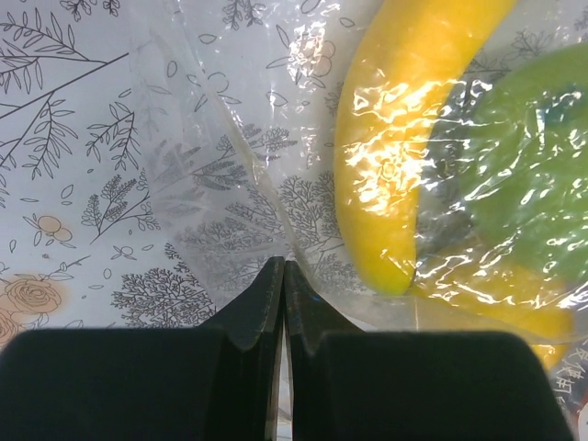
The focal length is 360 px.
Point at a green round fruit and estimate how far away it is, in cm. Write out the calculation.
Pixel: (524, 176)
Edges: (523, 66), (523, 265)
Span in pixels = 265 - 66 = 199 px
Actual span ≈ 9.6 cm
Distance from the camera = focal length · actual span / span in pixels = 360 · 9.6 / 199 = 17.4 cm
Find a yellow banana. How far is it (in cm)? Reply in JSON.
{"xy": [419, 45], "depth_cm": 11.9}
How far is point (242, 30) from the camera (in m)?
0.133
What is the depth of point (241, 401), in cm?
4.9
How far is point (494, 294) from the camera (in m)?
0.192
